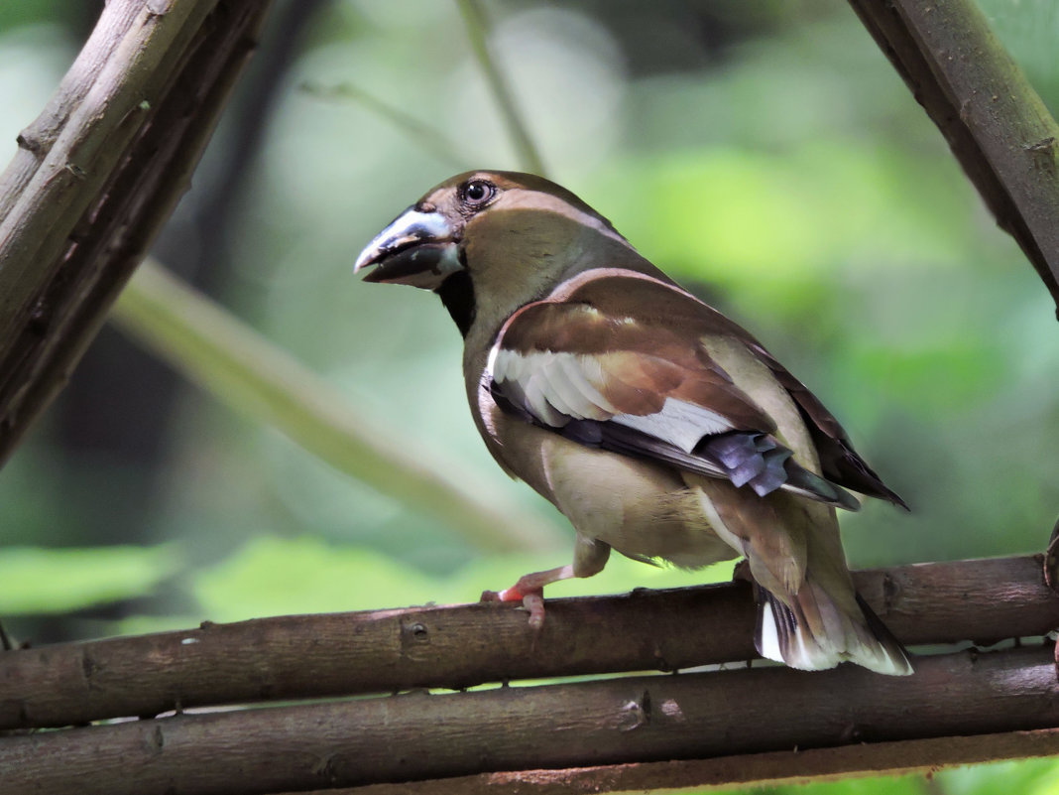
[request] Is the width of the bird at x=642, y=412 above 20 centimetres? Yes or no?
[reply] no
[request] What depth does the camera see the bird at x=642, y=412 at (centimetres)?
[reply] 34.7 centimetres
